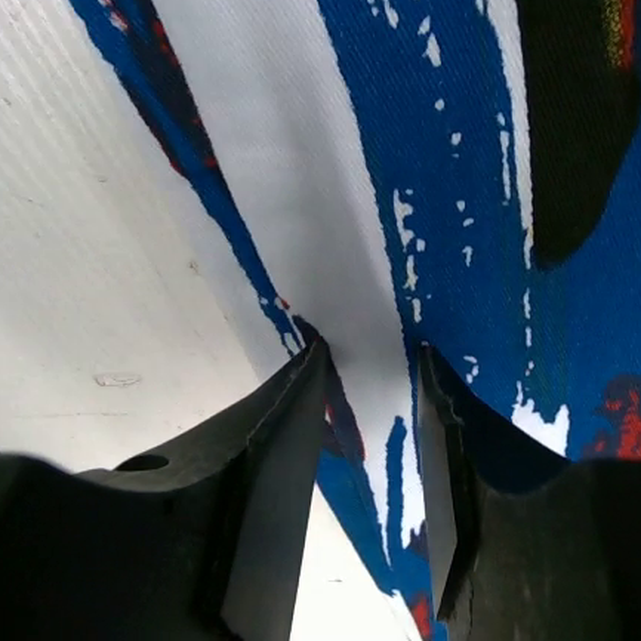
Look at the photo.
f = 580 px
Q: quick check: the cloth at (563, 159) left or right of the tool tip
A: Looks like right.
